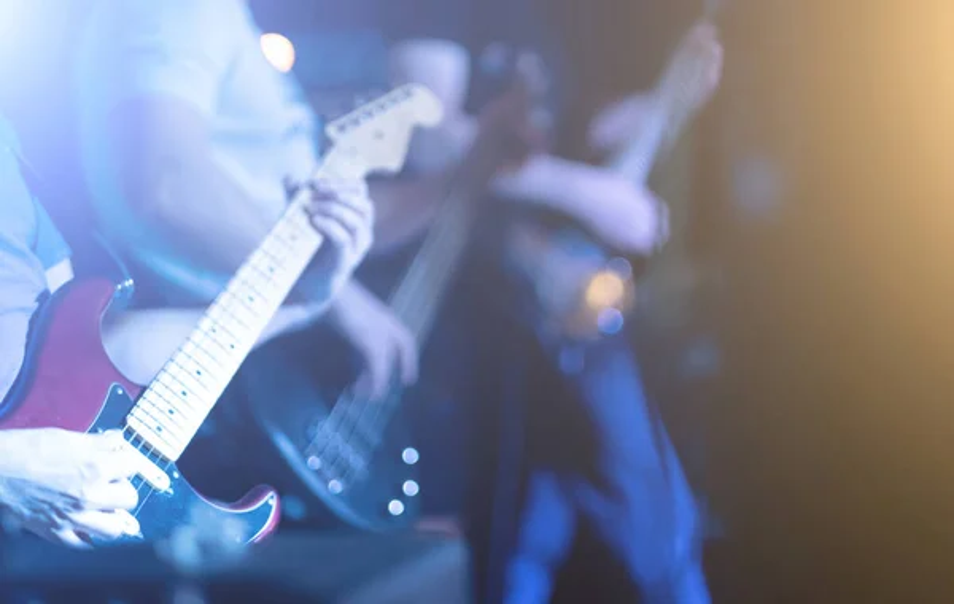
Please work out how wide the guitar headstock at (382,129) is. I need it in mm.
The physical width of the guitar headstock at (382,129) comes out to 96 millimeters.
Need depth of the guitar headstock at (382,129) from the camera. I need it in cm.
From where the picture was taken, the guitar headstock at (382,129) is about 165.1 centimeters away.
